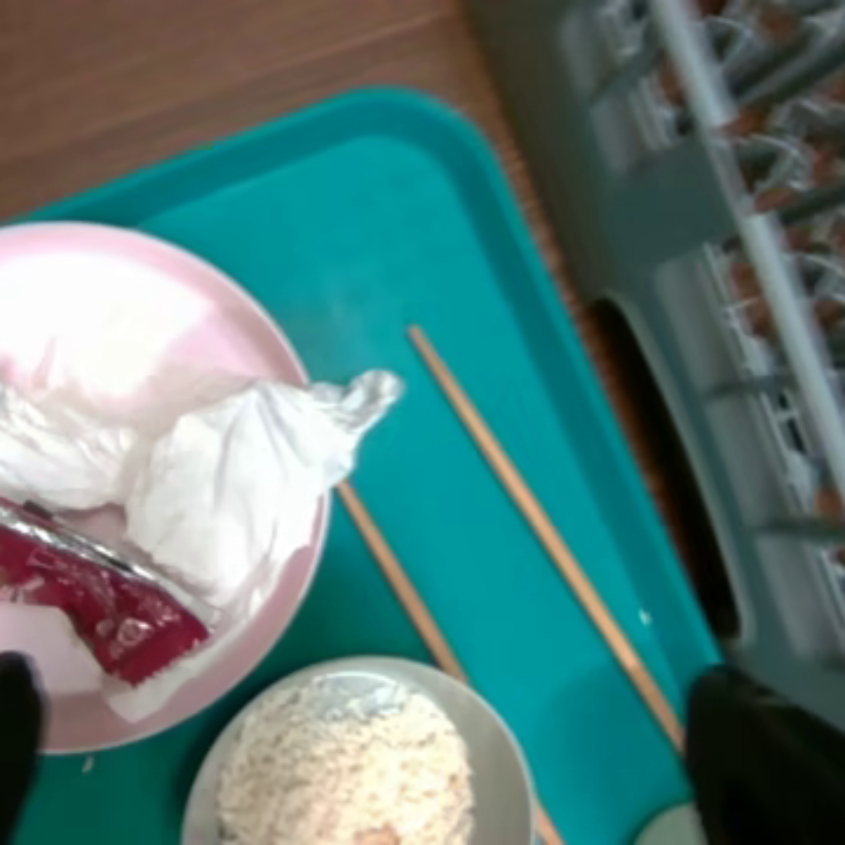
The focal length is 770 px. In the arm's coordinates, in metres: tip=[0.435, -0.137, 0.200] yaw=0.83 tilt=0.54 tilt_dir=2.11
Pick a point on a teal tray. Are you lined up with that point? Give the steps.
Teal tray: at (346, 207)
Going straight down, the gripper lands at: (276, 550)
Offset right in the image ~ 0.027 m
Offset up in the image ~ 0.134 m
Image right, in the arm's axes = (cos(yaw), sin(yaw)) = (cos(0.83), sin(0.83)) = (0.675, 0.738)
Image up, in the arm's axes = (-sin(yaw), cos(yaw)) = (-0.738, 0.675)
Move = offset right * image right + offset up * image up = 0.027 * (0.675, 0.738) + 0.134 * (-0.738, 0.675) = (-0.081, 0.110) m
New position = tip + move = (0.435, -0.137) + (-0.081, 0.110) = (0.354, -0.027) m
Distance to move = sqrt((-0.081)**2 + 0.110**2) = 0.137 m
Lined up (within 0.02 m)? 0.137 >= 0.02, so no
